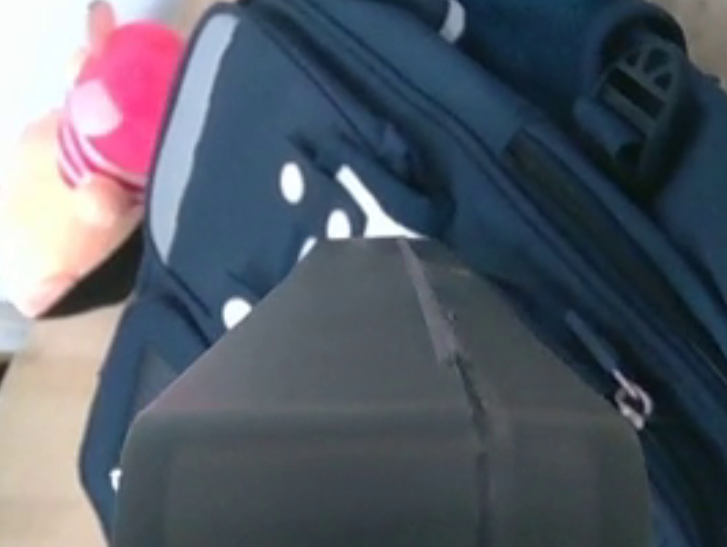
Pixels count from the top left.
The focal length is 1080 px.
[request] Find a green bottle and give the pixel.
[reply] I can't find the green bottle in this picture.
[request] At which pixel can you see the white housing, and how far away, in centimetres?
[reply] I don't see the white housing anywhere in the frame.
[request] Depth ordering question: the pink-capped doll in front of the spot at pixel (711, 190) relative to the camera? Yes or no?
[reply] No.
